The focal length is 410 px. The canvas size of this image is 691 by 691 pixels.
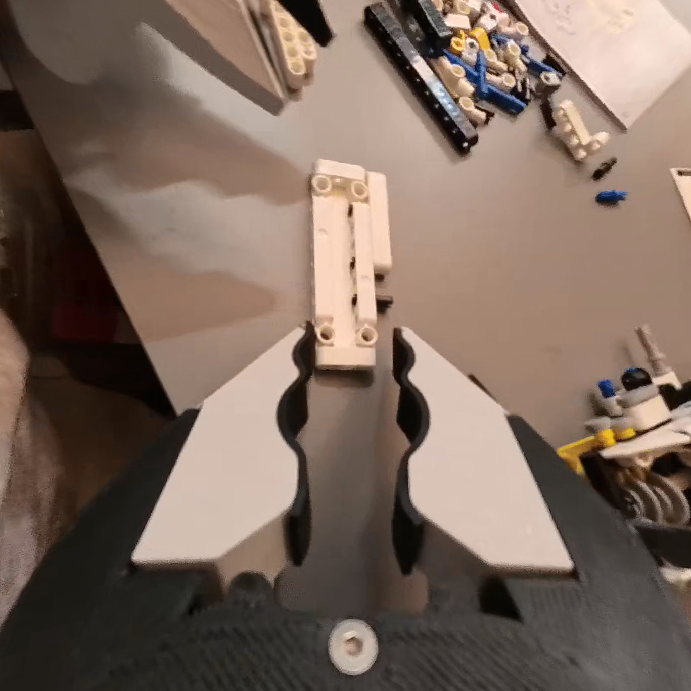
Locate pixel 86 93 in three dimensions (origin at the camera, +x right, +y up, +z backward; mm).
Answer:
(-99, 96, -164)

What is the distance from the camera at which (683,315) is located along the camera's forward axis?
0.693 feet

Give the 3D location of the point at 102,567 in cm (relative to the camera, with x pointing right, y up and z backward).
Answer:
(-3.7, -3.4, -6.1)

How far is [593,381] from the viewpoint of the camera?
0.185 m

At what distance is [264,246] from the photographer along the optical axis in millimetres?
164

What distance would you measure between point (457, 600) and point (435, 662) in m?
0.011

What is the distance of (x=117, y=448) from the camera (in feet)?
0.695

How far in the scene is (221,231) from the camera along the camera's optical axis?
0.162m

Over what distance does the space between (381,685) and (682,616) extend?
4.4cm

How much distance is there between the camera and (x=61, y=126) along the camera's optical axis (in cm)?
15.8

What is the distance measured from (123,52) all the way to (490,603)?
0.225 metres

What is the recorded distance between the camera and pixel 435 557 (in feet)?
0.226

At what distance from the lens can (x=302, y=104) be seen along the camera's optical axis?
0.621 ft

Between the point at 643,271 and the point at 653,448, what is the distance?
0.135 metres

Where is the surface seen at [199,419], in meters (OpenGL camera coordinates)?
(-0.032, -0.017, -0.091)

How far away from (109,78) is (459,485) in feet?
0.649

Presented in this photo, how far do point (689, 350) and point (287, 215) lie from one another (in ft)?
0.692

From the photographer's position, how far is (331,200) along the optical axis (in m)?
0.173
